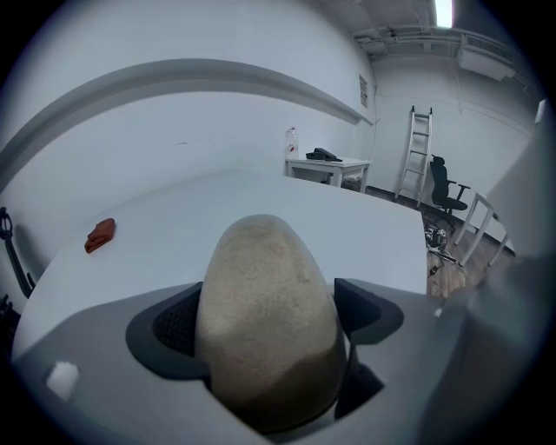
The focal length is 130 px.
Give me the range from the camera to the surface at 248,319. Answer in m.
It's 0.060m away.
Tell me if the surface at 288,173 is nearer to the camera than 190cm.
yes
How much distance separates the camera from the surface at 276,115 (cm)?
Somewhere near 92.3cm.
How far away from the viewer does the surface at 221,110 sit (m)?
0.683m.
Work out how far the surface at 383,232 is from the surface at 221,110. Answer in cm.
roughly 106.1cm
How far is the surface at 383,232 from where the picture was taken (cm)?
About 17.0cm from the camera.
